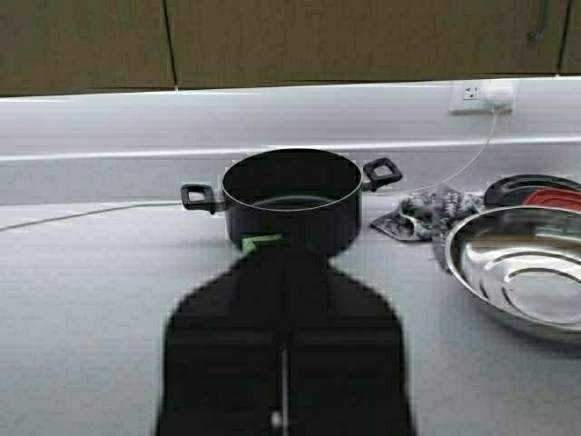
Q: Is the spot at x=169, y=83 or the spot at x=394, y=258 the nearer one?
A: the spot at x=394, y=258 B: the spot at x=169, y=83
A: B
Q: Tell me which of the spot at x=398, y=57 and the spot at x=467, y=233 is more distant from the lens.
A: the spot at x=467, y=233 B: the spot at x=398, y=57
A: A
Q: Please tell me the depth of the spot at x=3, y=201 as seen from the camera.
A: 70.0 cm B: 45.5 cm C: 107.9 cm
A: C
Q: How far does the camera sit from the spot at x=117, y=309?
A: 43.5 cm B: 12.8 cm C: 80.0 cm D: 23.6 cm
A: C
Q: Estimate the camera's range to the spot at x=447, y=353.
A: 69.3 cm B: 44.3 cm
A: A
